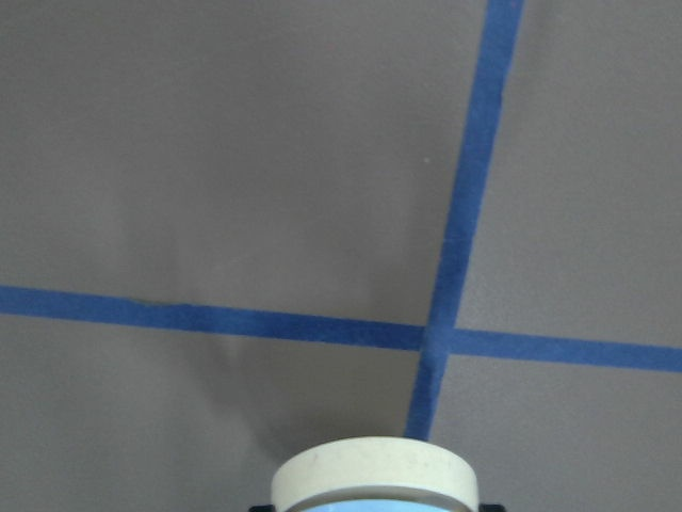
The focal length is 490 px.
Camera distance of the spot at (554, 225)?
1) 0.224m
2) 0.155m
2) 0.155m

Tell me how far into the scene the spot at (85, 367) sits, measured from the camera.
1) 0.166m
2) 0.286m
1) 0.166m

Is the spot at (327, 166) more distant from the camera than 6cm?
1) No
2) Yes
2) Yes

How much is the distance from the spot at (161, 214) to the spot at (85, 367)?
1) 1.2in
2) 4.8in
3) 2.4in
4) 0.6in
3) 2.4in

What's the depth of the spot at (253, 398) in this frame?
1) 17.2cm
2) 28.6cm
1) 17.2cm

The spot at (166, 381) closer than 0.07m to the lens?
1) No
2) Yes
1) No

